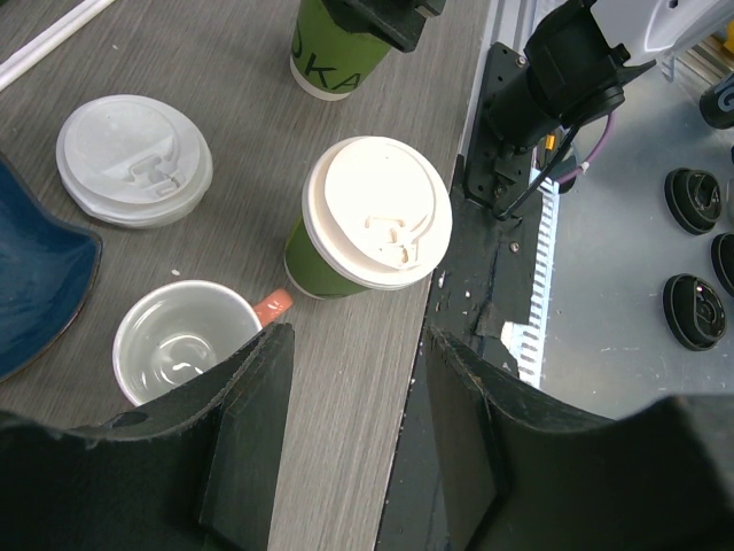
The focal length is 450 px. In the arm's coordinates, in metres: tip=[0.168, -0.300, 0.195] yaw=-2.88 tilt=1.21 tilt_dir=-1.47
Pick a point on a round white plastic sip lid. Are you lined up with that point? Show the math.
Round white plastic sip lid: pixel (133, 160)
Going straight down, the gripper lands at: (260, 378)
Gap right in the picture ≈ -0.094 m
Gap up in the picture ≈ 0.129 m
Picture right, in the arm's axes = (cos(yaw), sin(yaw)) = (cos(-2.88), sin(-2.88)) = (-0.966, -0.259)
Picture up, in the arm's axes = (-sin(yaw), cos(yaw)) = (0.259, -0.966)
Move = gap right × picture right + gap up × picture up = -0.094 × (-0.966, -0.259) + 0.129 × (0.259, -0.966) = (0.124, -0.100) m
New position = tip + move = (0.168, -0.300) + (0.124, -0.100) = (0.292, -0.400) m
Length of the move = √(0.124² + (-0.100)²) = 0.159 m
Lined up (within 0.02 m)? 0.159 ≥ 0.02, so no
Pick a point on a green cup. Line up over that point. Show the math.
Green cup: pixel (333, 57)
Going straight down, the gripper lands at: (260, 378)
Gap right in the picture ≈ 0.026 m
Gap up in the picture ≈ 0.226 m
Picture right, in the arm's axes = (cos(yaw), sin(yaw)) = (cos(-2.88), sin(-2.88)) = (-0.966, -0.259)
Picture up, in the arm's axes = (-sin(yaw), cos(yaw)) = (0.259, -0.966)
Move = gap right × picture right + gap up × picture up = 0.026 × (-0.966, -0.259) + 0.226 × (0.259, -0.966) = (0.033, -0.225) m
New position = tip + move = (0.168, -0.300) + (0.033, -0.225) = (0.201, -0.525) m
Length of the move = √(0.033² + (-0.225)²) = 0.227 m
Lined up already (within 0.02 m)? 0.227 ≥ 0.02, so no
